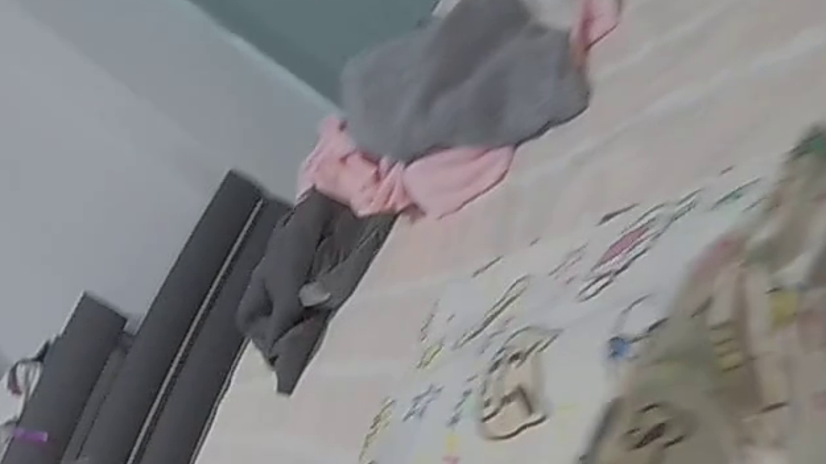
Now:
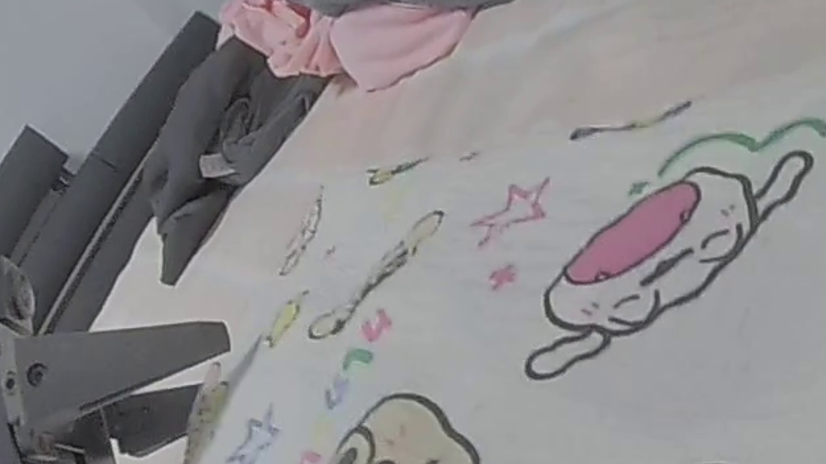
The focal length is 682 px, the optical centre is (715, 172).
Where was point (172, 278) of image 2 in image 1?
[288, 389]
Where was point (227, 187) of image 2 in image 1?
[324, 310]
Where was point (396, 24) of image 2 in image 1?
[457, 163]
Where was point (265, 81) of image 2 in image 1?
[347, 221]
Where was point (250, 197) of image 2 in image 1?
[349, 312]
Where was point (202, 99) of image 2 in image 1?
[297, 242]
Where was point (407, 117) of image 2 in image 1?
[479, 230]
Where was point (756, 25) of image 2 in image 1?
[703, 134]
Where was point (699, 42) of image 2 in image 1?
[672, 149]
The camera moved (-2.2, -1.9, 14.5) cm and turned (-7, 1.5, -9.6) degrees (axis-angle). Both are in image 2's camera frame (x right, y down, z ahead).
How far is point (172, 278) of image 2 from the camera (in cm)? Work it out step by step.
In image 1: (288, 389)
Lens distortion: too large to triangulate
Depth ≈ 49.8 cm
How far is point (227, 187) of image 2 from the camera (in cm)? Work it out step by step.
In image 1: (324, 310)
Lens distortion: too large to triangulate
Depth ≈ 53.1 cm
